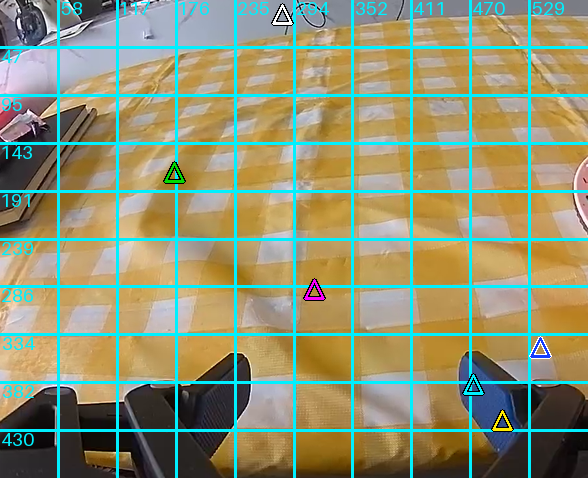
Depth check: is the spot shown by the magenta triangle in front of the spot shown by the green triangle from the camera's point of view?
yep
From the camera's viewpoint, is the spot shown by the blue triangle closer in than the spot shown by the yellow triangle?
nope
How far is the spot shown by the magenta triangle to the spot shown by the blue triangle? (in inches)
Just about 4.9 inches.
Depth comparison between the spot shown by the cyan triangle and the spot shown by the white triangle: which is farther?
I'd go with the spot shown by the white triangle.
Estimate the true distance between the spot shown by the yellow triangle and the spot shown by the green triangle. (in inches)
My estimate is 13.5 inches.
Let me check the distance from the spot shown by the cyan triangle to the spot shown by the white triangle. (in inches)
Around 63.6 inches, point to point.
